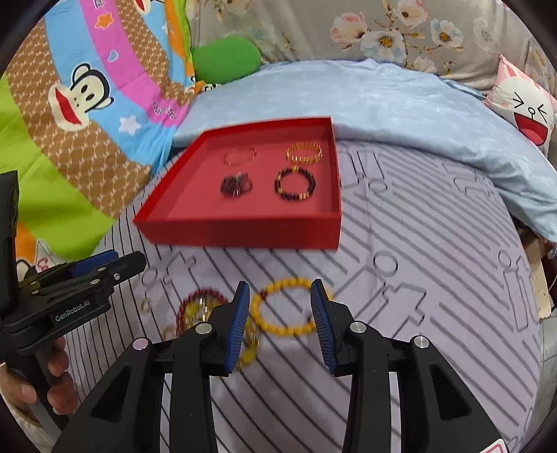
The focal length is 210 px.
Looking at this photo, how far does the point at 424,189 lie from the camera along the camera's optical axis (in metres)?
0.24

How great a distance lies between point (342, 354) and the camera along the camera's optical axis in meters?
0.07

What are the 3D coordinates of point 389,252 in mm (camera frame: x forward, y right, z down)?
(199, 111, 18)

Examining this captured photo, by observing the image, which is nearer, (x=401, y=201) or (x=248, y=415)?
(x=248, y=415)

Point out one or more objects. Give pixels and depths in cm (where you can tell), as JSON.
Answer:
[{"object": "yellow bead bracelet", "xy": [284, 308]}, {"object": "pale blue quilt", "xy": [383, 105], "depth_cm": 38.0}, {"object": "dark red bead bracelet", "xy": [198, 308]}, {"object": "cartoon monkey blanket", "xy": [80, 105]}]

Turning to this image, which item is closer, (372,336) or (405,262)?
(372,336)

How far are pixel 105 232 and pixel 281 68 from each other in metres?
0.94

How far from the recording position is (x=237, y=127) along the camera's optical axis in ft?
1.17

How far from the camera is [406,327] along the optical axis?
0.15m

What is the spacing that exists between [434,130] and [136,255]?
492 millimetres

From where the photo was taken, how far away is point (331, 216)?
0.17 m

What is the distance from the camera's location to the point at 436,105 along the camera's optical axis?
38.9 cm

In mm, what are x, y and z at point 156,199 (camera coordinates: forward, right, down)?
(265, -172, -49)

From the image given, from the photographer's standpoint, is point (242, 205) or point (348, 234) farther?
point (242, 205)

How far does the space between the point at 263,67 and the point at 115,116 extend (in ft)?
2.66

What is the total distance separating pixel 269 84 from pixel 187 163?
0.48m

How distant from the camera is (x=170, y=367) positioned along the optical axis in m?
0.06

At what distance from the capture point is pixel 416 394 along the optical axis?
4.4 centimetres
